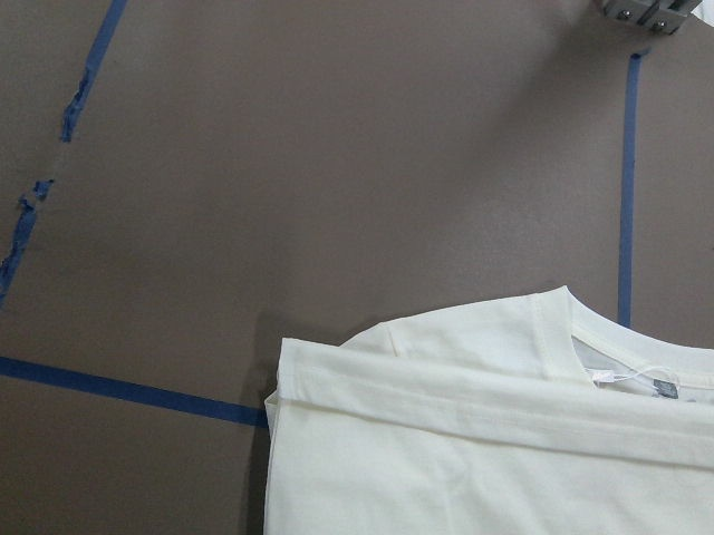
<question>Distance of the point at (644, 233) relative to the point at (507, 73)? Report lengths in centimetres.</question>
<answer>16.0 centimetres.</answer>
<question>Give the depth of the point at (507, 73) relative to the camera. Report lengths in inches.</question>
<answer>15.9 inches.</answer>
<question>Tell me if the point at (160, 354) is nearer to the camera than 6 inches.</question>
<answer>No.</answer>
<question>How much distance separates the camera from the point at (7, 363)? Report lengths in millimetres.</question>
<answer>291 millimetres.</answer>
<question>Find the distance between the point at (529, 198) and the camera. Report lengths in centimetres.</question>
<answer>37.7 centimetres.</answer>
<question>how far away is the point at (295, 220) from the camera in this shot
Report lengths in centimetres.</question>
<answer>34.3 centimetres.</answer>
